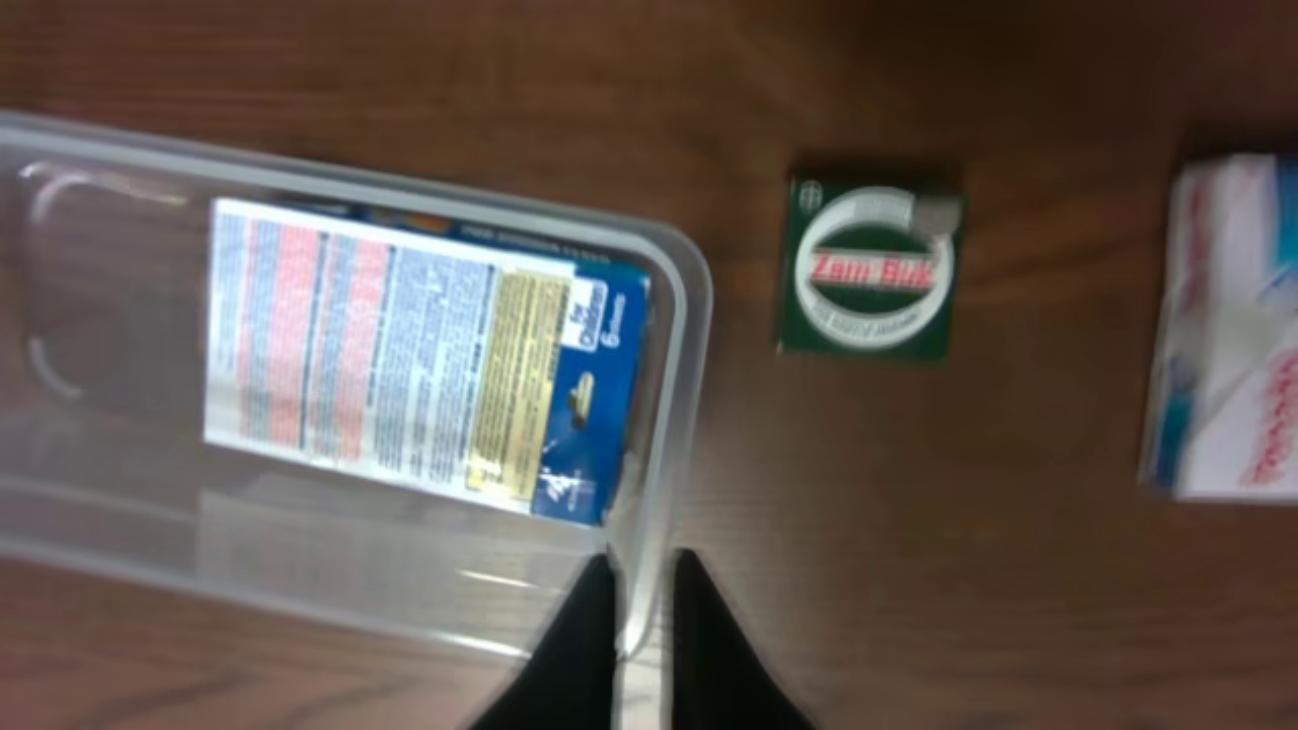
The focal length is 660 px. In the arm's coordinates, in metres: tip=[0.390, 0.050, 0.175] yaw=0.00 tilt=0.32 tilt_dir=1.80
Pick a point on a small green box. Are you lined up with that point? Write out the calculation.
Small green box: at (873, 234)
Where the gripper would land: (677, 393)
Gap right in the image ~ 0.071 m
Gap up in the image ~ 0.065 m
Image right, in the arm's axes = (cos(yaw), sin(yaw)) = (cos(0.00), sin(0.00)) = (1.000, 0.000)
Image up, in the arm's axes = (-sin(yaw), cos(yaw)) = (0.000, 1.000)
Move = gap right * image right + gap up * image up = 0.071 * (1.000, 0.000) + 0.065 * (0.000, 1.000) = (0.071, 0.065) m
Target = tip + move = (0.390, 0.050) + (0.071, 0.065) = (0.461, 0.115) m
Length of the move = sqrt(0.071**2 + 0.065**2) = 0.096 m
Lined up (within 0.02 m)? 0.096 >= 0.02, so no
